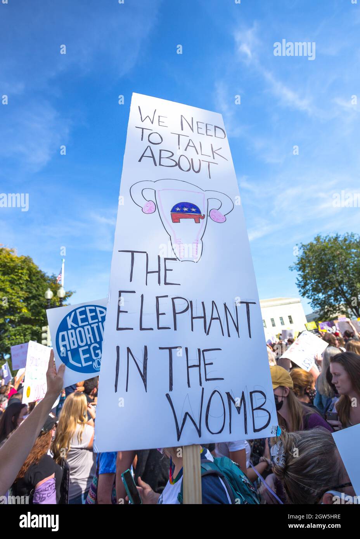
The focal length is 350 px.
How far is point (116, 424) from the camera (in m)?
1.35
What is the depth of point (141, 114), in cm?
191.1
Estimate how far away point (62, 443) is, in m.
2.84
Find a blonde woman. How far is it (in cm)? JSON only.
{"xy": [76, 445], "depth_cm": 289.7}
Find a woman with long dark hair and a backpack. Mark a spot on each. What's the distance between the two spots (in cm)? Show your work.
Woman with long dark hair: at (40, 470), depth ≈ 226.4 cm
Backpack: at (230, 480), depth ≈ 150.2 cm
Gap in the image plane ≈ 117.6 cm
Depth gap = 226.4 - 150.2 = 76.2 cm
Distance = sqrt(gap in the image plane^2 + depth gap^2) = sqrt(117.6^2 + 76.2^2) = 140.1 cm
